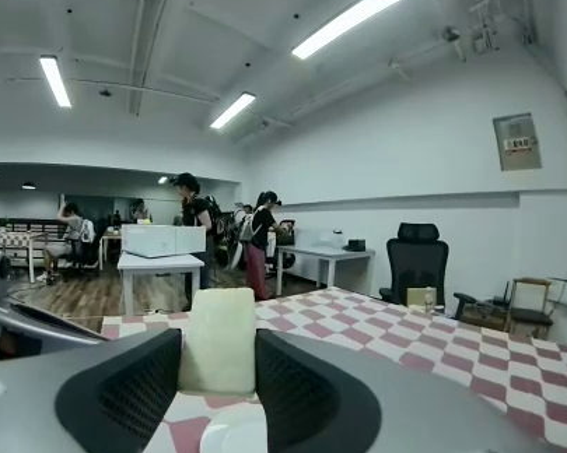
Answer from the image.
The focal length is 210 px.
- How far away does the spot at [350, 196] sit from the point where this was shot? Reply in plain English.
- 324 cm.
- Could you check if the spot at [195, 153] is closer to the camera than 200 cm?
- No.
- the spot at [406, 249] vs the spot at [39, 186], which is further away
Reply in plain English.
- My answer is the spot at [39, 186].
- Hey, which is nearer the camera, the spot at [157, 116] or the spot at [132, 108]? Reply in plain English.
- The spot at [132, 108] is closest.
- Where along the depth axis is the spot at [39, 181], counting from the camera? Reply in plain English.
- Maybe 275 cm.
